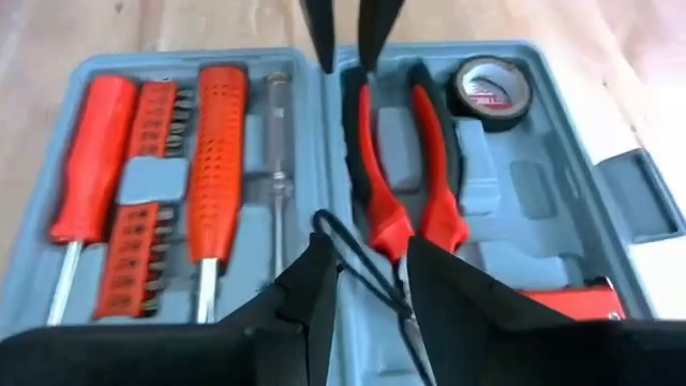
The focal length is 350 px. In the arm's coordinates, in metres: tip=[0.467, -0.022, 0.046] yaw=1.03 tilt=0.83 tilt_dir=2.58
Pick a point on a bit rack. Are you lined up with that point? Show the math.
Bit rack: pixel (145, 214)
Where the gripper would land, going straight down: (369, 277)
Error right in the image ≈ -0.097 m
Error up in the image ≈ 0.027 m
Image right, in the arm's axes = (cos(yaw), sin(yaw)) = (cos(1.03), sin(1.03)) = (0.515, 0.857)
Image up, in the arm's axes = (-sin(yaw), cos(yaw)) = (-0.857, 0.515)
Move = error right * image right + error up * image up = -0.097 * (0.515, 0.857) + 0.027 * (-0.857, 0.515) = (-0.073, -0.069) m
Target = tip + move = (0.467, -0.022) + (-0.073, -0.069) = (0.394, -0.091) m
Length of the move = sqrt((-0.073)^2 + (-0.069)^2) = 0.100 m
Lined up (within 0.02 m)? 0.100 >= 0.02, so no
